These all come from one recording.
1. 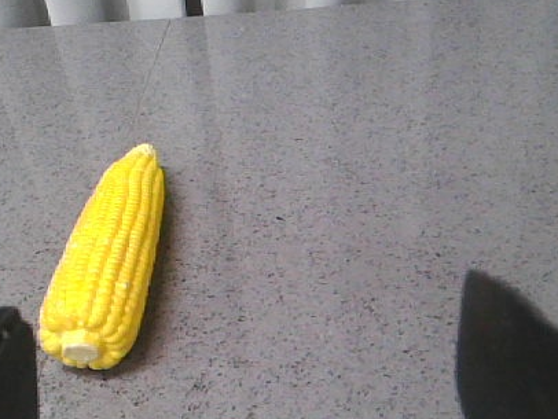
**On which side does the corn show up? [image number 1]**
left

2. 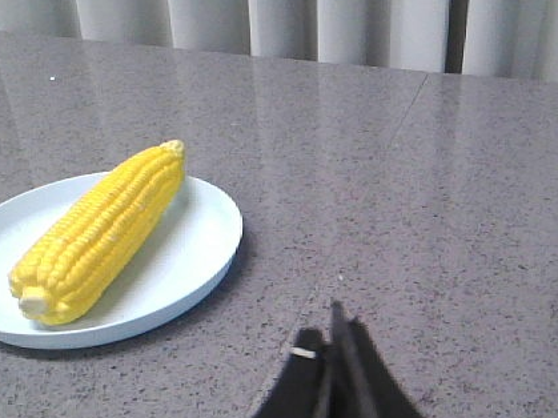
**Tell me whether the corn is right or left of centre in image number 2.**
left

